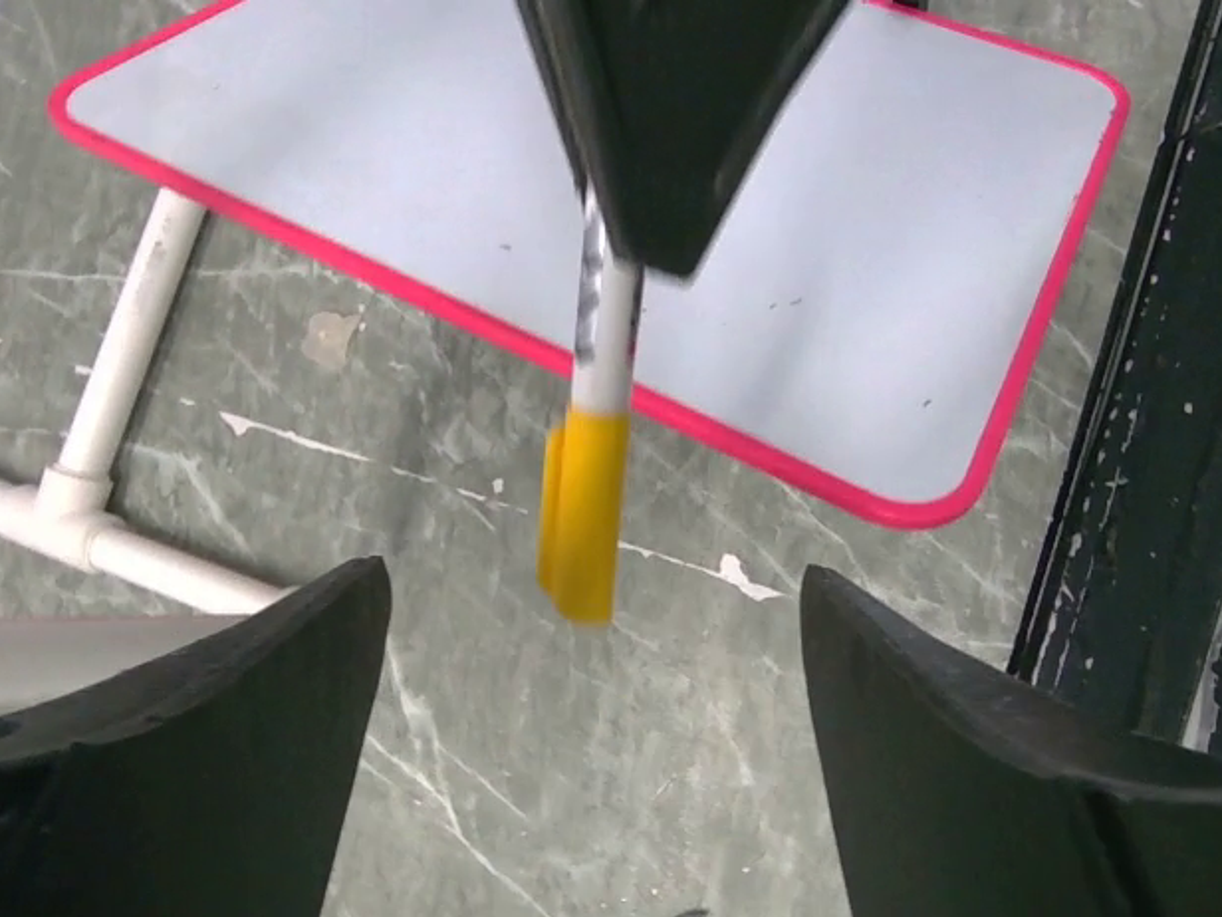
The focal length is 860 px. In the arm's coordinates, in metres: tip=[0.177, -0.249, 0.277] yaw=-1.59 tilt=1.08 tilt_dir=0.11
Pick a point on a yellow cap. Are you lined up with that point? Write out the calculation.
Yellow cap: at (592, 437)
Where the gripper would land if it went straight down: (594, 582)
Offset right in the picture ~ 0.004 m
Offset up in the picture ~ 0.023 m
Picture right, in the arm's axes = (cos(yaw), sin(yaw)) = (cos(-1.59), sin(-1.59)) = (-0.019, -1.000)
Picture up, in the arm's axes = (-sin(yaw), cos(yaw)) = (1.000, -0.019)
Move = offset right * picture right + offset up * picture up = 0.004 * (-0.019, -1.000) + 0.023 * (1.000, -0.019) = (0.023, -0.004) m
New position = tip + move = (0.177, -0.249) + (0.023, -0.004) = (0.200, -0.253) m
Distance to move = sqrt(0.023**2 + (-0.004)**2) = 0.023 m
Lined up (within 0.02 m)? 0.023 >= 0.02, so no
